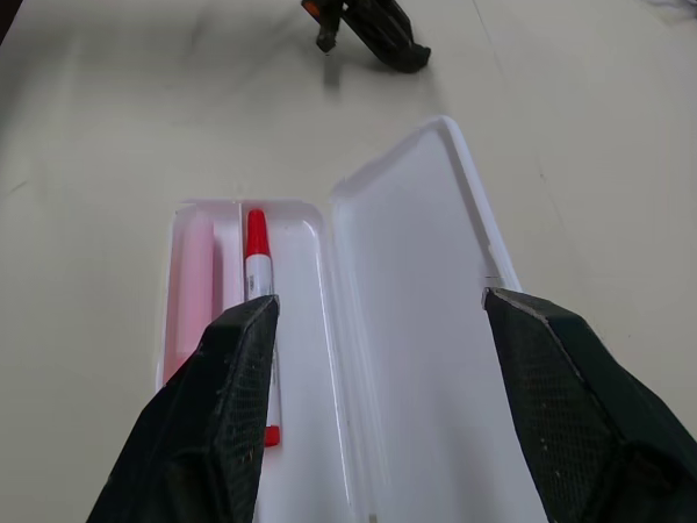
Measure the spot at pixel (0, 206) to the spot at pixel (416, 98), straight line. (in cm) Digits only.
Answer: 29.1
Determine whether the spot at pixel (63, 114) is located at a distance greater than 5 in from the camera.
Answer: yes
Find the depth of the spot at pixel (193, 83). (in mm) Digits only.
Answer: 320
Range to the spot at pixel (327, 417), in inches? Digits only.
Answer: 8.5
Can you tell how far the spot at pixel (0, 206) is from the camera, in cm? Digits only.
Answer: 24.1
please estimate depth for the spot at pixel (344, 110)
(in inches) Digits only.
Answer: 13.2
